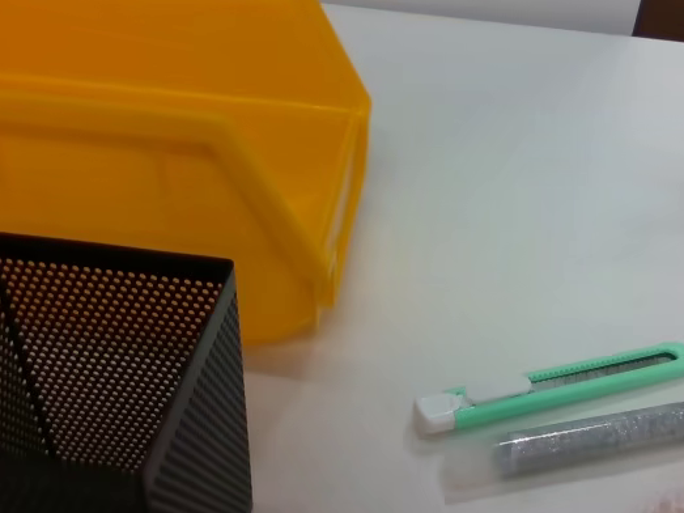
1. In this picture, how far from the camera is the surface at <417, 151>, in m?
0.480 metres
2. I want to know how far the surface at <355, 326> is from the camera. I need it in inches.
14.0 inches
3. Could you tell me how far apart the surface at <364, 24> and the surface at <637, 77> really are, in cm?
21.0 centimetres
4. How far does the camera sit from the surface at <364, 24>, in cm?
63.0 centimetres
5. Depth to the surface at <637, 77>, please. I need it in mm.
562 millimetres
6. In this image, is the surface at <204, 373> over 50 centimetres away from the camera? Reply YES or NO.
NO
